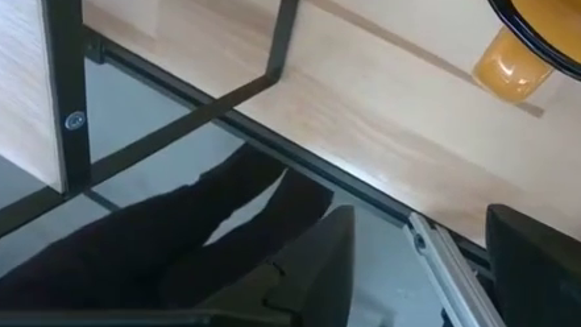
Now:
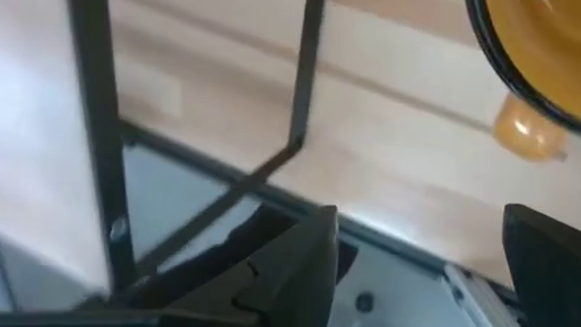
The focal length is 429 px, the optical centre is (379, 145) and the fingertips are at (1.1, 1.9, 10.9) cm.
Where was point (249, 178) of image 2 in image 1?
[216, 103]
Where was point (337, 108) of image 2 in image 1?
[322, 42]
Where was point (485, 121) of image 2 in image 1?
[470, 70]
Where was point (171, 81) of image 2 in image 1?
out of view
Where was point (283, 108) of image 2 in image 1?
[264, 36]
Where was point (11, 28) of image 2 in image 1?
out of view
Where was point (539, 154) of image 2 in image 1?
[518, 94]
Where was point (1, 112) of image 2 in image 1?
out of view
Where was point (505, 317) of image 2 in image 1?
[463, 268]
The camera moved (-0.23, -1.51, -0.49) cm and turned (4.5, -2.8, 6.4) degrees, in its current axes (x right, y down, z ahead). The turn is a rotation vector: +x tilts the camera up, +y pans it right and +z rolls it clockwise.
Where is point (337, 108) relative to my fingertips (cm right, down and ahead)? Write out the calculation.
Match in image 1: (322, 42)
Lens distortion: small
Corrected for the turn = (322, 42) rotated by (-4.5, 2.8, -6.4) degrees = (335, 83)
Disparity in y = 83 - 108 = -25 px
Pixels from centre = 83 - 145 = -62 px
Depth = (focal length * move down - pixels from centre * move ahead) / disparity = (429 * (-1.51) - (-62) * (-0.49)) / (-25) = (-647.79 - 30.38) / (-25) = -678.17 / (-25) = 27.1 cm
Right of the camera = (x - centre x) * depth / focal length = (337 - 379) * 27.1 / 429 = -2.7 cm
Down from the camera = (y - centre y) * depth / focal length = (108 - 145) * 27.1 / 429 = -2.3 cm
Offset = (right, down, depth) - fingertips = (-2.7, -2.3, 27.1) - (1.1, 1.9, 10.9) = (-3.8, -4.2, 16.2) cm
Is that point where the fingertips would close? no
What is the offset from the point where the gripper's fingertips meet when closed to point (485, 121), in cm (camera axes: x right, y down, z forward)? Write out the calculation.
Match in image 1: (470, 70)
Lens distortion: small
Corrected for the turn = (470, 70) rotated by (-4.5, 2.8, -6.4) degrees = (484, 93)
Disparity in y = 93 - 121 = -28 px
Pixels from centre = 93 - 145 = -52 px
Depth = (focal length * move down - pixels from centre * move ahead) / disparity = (429 * (-1.51) - (-52) * (-0.49)) / (-28) = (-647.79 - 25.48) / (-28) = -673.27 / (-28) = 24.0 cm
Right of the camera = (x - centre x) * depth / focal length = (485 - 379) * 24.0 / 429 = 5.9 cm
Down from the camera = (y - centre y) * depth / focal length = (121 - 145) * 24.0 / 429 = -1.3 cm
Offset = (right, down, depth) - fingertips = (5.9, -1.3, 24.0) - (1.1, 1.9, 10.9) = (4.8, -3.2, 13.1) cm
Is that point where the fingertips would close? no
